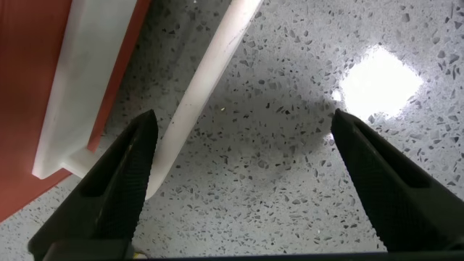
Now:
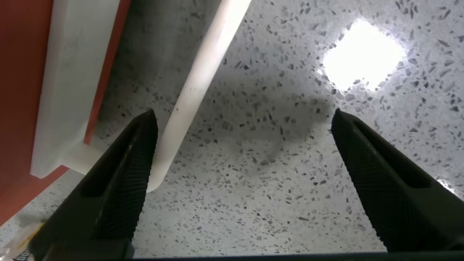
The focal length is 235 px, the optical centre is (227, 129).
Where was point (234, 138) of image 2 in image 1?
[269, 176]
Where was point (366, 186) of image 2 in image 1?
on the gripper
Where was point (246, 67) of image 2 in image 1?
[287, 112]
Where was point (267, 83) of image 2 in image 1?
[306, 127]
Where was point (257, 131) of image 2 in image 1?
[292, 171]
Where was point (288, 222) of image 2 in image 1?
out of view
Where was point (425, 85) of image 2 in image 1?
out of view
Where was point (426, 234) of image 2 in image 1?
on the gripper
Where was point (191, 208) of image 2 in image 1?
[218, 239]
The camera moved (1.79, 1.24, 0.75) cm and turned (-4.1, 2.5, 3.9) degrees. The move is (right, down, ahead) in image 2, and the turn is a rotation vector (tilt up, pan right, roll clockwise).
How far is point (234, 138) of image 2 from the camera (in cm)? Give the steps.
Same point in image 1: (269, 176)
Lens distortion: small
Without the rotation = (269, 176) rotated by (4.1, -2.5, -3.9) degrees = (261, 156)
Shift in x = 261 - 234 = 27 px
Pixels from centre = 261 - 227 = 34 px
Depth = (focal length * move right - pixels from centre * move ahead) / shift = (235 * 1.79 - 34 * 0.75) / 27 = (420.65 - 25.5) / 27 = 395.15 / 27 = 14.6 cm
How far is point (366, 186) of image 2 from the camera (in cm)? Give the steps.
Same point in image 1: it moves with the camera, so can't triangulate
Depth by eye ≈ 9.6 cm
